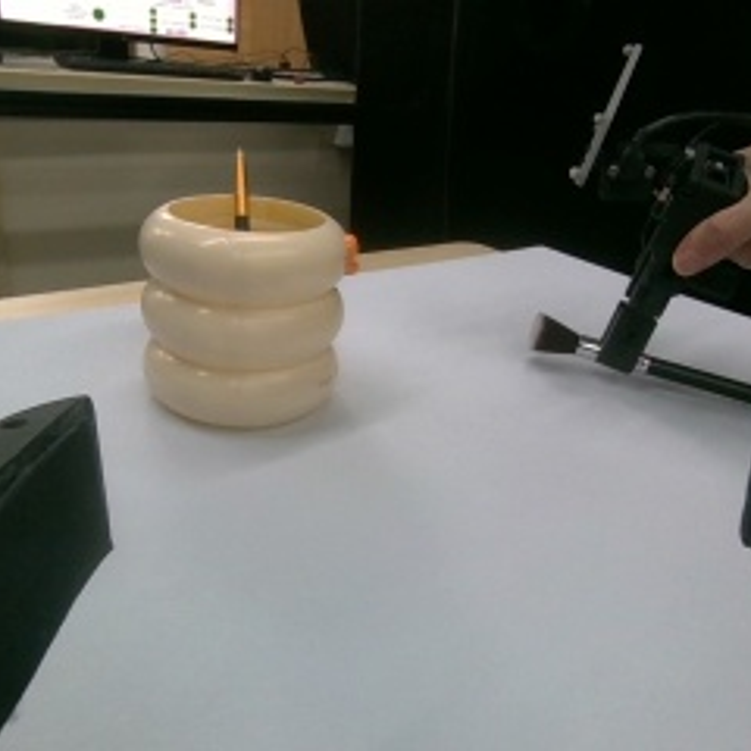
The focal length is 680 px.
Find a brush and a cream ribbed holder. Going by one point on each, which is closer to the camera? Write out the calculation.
Brush: pixel (558, 339), depth ≈ 45.2 cm
Cream ribbed holder: pixel (239, 301), depth ≈ 30.7 cm
Comparison: 30.7 < 45.2
Closer to the camera: cream ribbed holder
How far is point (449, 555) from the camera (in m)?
0.27
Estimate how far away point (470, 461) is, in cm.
33.8
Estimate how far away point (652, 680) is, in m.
0.23
